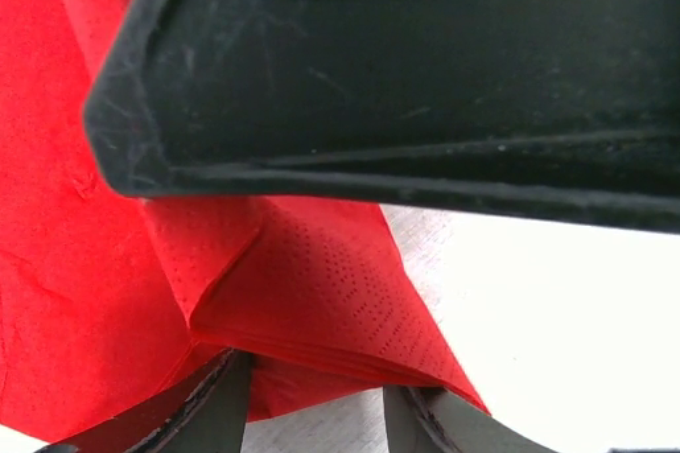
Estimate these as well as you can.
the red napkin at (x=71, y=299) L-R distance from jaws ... Left by 6.6 centimetres
